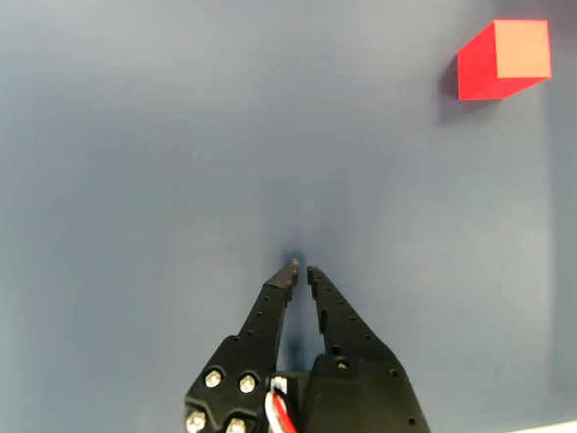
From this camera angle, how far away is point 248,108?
15.0cm

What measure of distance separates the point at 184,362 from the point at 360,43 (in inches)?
9.12

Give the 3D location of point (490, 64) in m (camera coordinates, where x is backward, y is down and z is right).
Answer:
(-0.113, -0.073, 0.097)

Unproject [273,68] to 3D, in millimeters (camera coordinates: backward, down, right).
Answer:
(-148, -91, -9)

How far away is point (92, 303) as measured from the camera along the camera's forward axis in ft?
0.54

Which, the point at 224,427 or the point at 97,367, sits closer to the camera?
the point at 224,427

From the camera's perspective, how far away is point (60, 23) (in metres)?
0.15

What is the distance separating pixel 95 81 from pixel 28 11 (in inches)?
2.83

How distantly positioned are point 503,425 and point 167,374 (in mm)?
221

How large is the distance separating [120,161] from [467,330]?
24.5 cm

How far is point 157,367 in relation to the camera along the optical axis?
16.3 cm

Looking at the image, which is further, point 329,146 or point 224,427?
point 329,146

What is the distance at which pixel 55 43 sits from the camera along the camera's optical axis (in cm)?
15.6

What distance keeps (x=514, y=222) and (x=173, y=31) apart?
241mm

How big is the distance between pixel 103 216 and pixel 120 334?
0.263 feet

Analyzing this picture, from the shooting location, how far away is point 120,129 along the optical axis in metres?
0.16

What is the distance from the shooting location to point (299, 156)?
150mm

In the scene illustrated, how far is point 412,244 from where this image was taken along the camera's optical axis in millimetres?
148

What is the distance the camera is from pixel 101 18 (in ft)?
0.50

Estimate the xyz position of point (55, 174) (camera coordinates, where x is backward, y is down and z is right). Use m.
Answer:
(-0.160, -0.028, -0.155)
